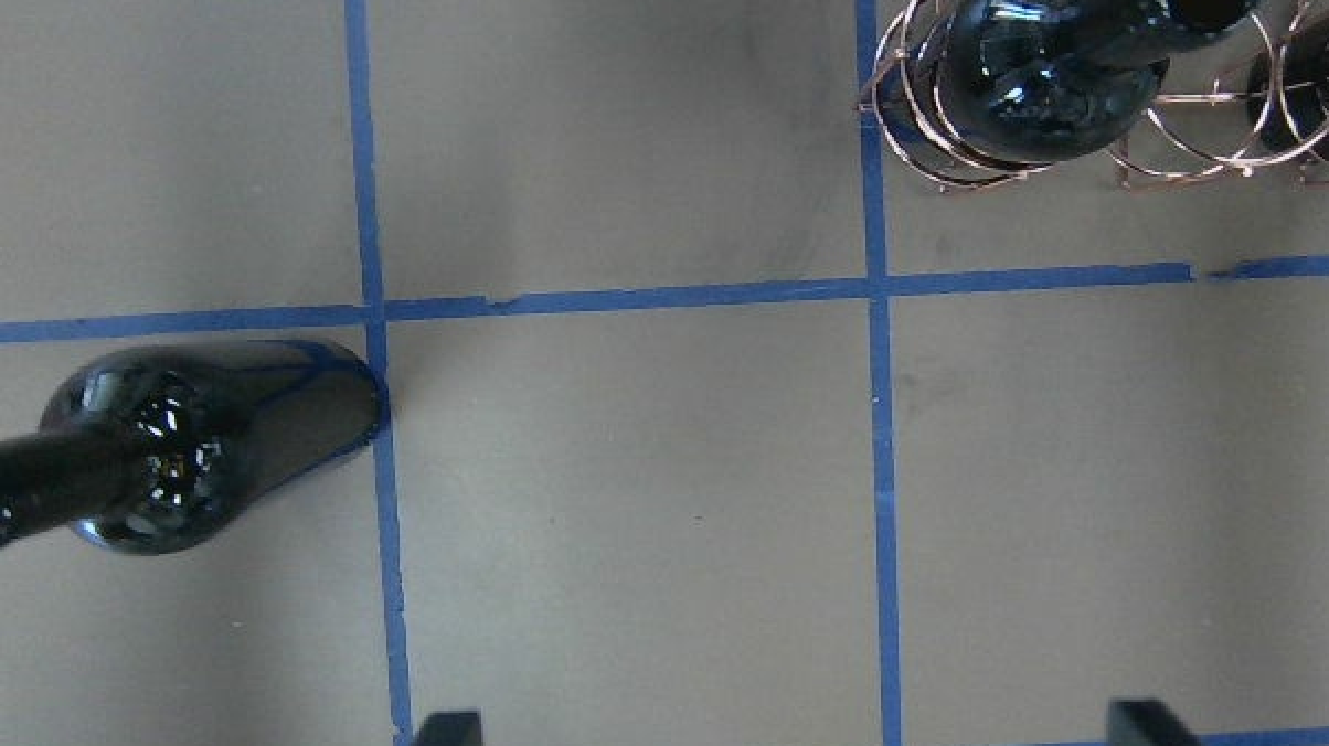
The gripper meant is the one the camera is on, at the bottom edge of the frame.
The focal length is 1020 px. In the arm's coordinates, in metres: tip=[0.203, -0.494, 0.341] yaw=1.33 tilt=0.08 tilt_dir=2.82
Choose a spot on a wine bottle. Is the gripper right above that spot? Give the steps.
Wine bottle: pixel (160, 440)
Going straight down, the gripper lands at: (735, 459)
Gap right in the image ≈ -0.188 m
Gap up in the image ≈ 0.032 m
Image right, in the arm's axes = (cos(yaw), sin(yaw)) = (cos(1.33), sin(1.33)) = (0.238, 0.971)
Image up, in the arm's axes = (-sin(yaw), cos(yaw)) = (-0.971, 0.238)
Move = gap right · image right + gap up · image up = -0.188 · (0.238, 0.971) + 0.032 · (-0.971, 0.238) = (-0.076, -0.175) m
Goal = tip + move = (0.203, -0.494) + (-0.076, -0.175) = (0.127, -0.669) m
Length of the move = √((-0.076)² + (-0.175)²) = 0.191 m
Lined up (within 0.02 m)? 0.191 ≥ 0.02, so no
